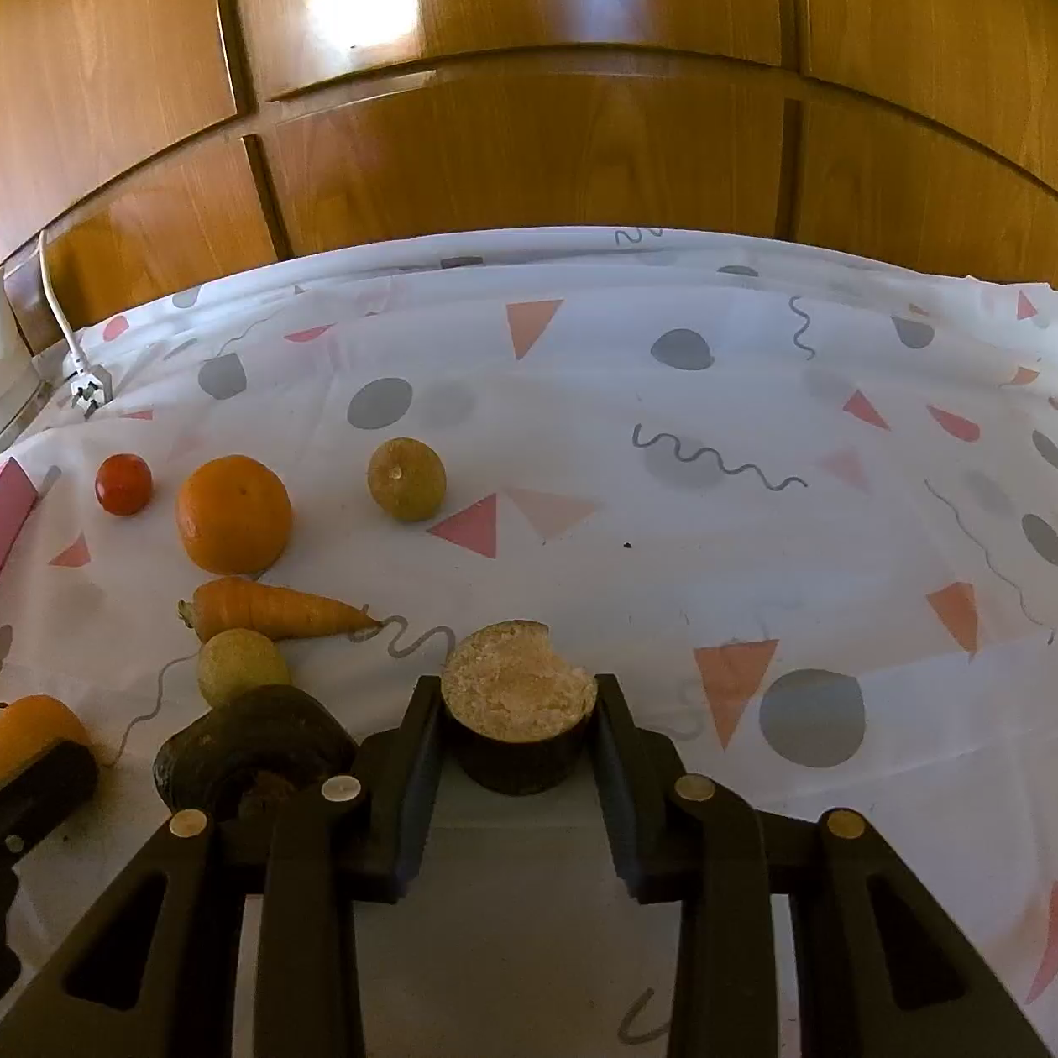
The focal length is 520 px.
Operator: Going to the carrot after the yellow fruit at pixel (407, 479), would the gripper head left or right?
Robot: left
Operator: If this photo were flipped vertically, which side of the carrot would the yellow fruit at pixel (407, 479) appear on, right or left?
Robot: right
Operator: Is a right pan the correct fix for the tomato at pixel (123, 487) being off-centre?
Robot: no
